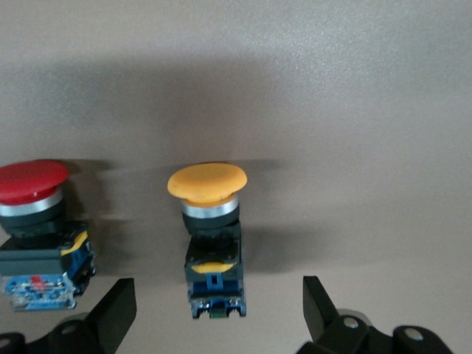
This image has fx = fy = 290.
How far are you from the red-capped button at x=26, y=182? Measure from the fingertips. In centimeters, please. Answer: 11.1 centimeters
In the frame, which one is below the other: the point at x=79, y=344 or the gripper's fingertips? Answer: The point at x=79, y=344
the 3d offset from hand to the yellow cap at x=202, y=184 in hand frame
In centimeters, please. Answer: Left: 0.6 centimeters / up: 6.0 centimeters / back: 2.2 centimeters
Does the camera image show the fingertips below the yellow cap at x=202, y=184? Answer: Yes
